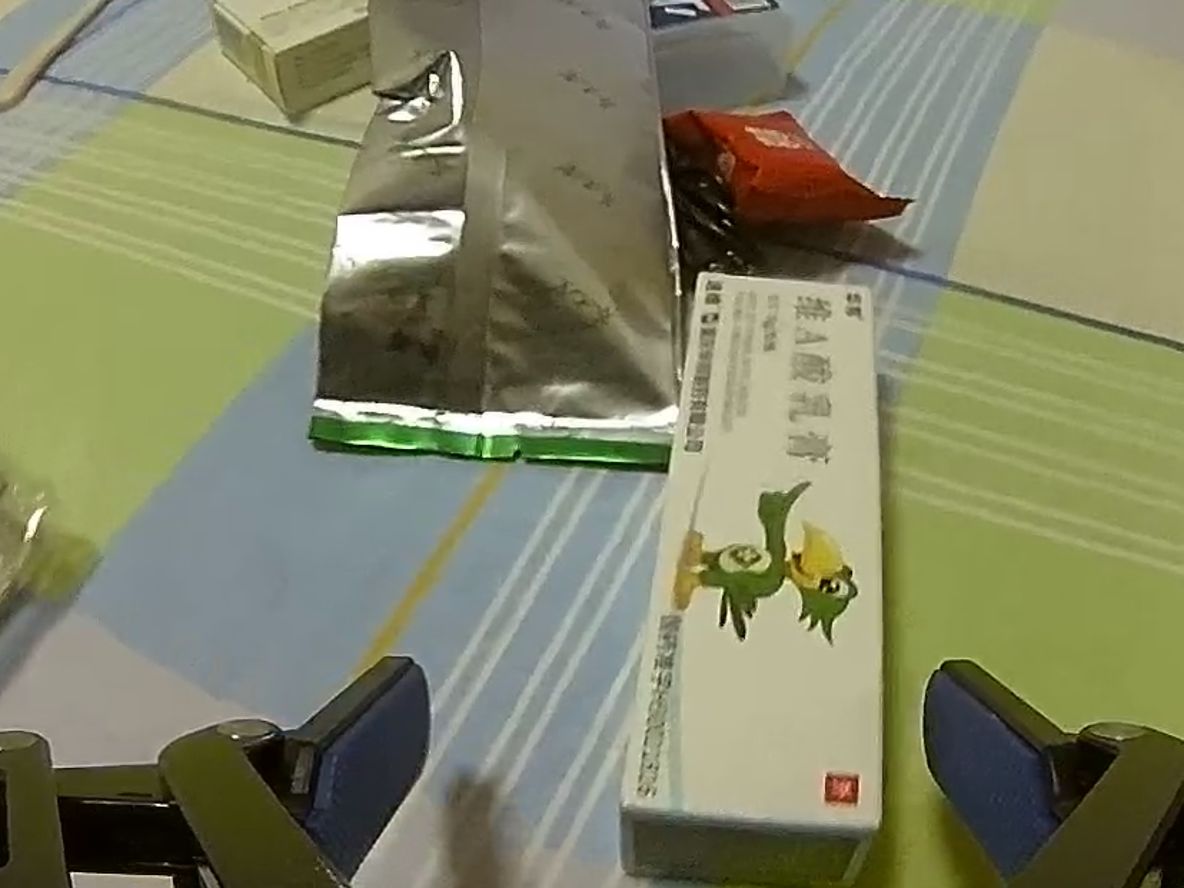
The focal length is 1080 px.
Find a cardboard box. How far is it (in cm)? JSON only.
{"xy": [754, 758], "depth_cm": 15.2}
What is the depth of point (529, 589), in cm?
20.8
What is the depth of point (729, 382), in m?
0.209
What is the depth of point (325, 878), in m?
0.067
